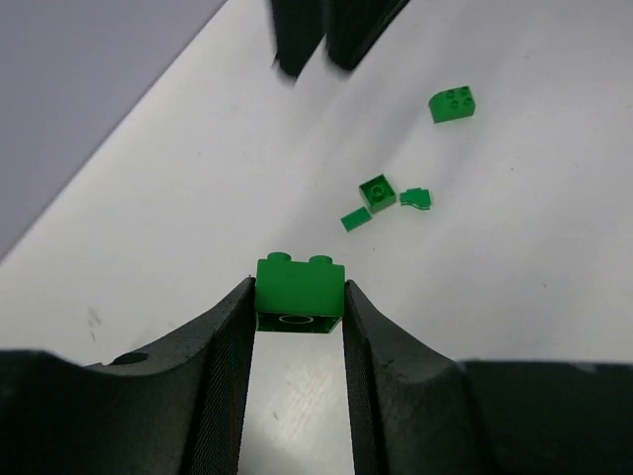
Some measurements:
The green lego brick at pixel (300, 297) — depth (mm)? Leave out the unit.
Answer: 139
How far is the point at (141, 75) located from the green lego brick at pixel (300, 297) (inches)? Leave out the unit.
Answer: 21.4
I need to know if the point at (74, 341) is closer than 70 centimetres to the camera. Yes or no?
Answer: yes
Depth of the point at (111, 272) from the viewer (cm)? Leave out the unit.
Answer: 48.5
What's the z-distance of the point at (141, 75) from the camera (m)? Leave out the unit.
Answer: 0.552
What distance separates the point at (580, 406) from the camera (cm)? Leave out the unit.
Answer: 3.1
